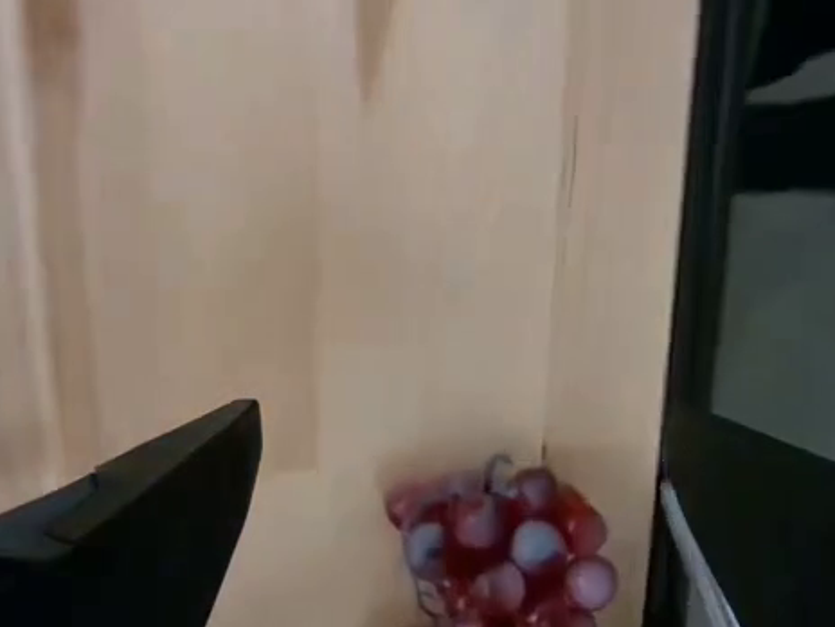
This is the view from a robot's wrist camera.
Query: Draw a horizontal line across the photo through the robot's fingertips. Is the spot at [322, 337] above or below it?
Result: above
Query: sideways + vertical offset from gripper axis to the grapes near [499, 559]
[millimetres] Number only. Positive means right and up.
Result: (+16, -85)
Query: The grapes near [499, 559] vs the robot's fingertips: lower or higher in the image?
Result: lower
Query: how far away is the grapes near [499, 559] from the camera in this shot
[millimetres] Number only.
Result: 197
